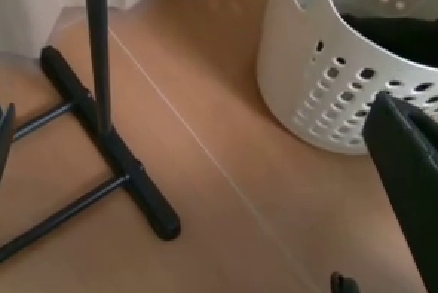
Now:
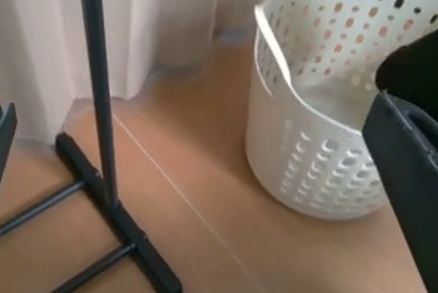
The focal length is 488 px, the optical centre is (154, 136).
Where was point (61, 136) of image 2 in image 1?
[47, 49]
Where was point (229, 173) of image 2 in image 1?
[236, 98]
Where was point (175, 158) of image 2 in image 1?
[177, 79]
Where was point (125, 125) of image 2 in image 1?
[120, 40]
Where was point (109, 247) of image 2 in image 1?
[100, 178]
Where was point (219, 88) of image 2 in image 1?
[228, 0]
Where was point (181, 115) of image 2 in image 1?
[185, 30]
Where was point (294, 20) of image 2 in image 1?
out of view
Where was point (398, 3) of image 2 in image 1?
out of view
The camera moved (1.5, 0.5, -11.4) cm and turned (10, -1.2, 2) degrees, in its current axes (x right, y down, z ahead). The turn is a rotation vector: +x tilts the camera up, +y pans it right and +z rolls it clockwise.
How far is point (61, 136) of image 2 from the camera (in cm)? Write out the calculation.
Match in image 1: (47, 49)
Lens distortion: small
With the camera's turn undone = (47, 49) rotated by (-10, 1.2, -2) degrees = (58, 139)
Shift in x = 58 - 61 = -3 px, too small to triangulate
Depth ≈ 101.0 cm
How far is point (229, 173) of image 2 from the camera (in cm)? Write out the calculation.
Match in image 1: (236, 98)
Lens distortion: small
With the camera's turn undone = (236, 98) rotated by (-10, 1.2, -2) degrees = (247, 180)
Shift in x = 247 - 229 = 18 px
Pixels from centre = 247 - 154 = 93 px
Depth = (focal length × move right - pixels from centre × move ahead) / shift = (488 × 1.5 - 93 × (-11.4)) / 18 = (732 - (-1060.2)) / 18 = 1792.2 / 18 = 99.6 cm
